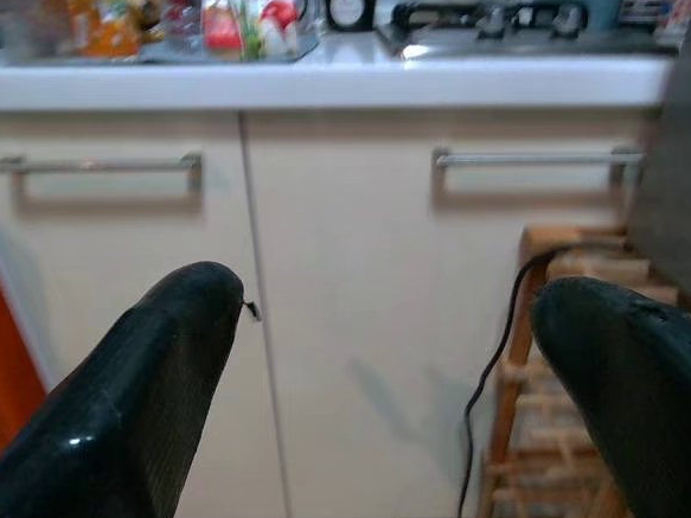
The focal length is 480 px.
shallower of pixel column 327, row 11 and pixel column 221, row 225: Pixel column 221, row 225
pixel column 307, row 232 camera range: 54.9cm
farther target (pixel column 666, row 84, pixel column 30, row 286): Pixel column 30, row 286
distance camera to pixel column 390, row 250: 55.6cm
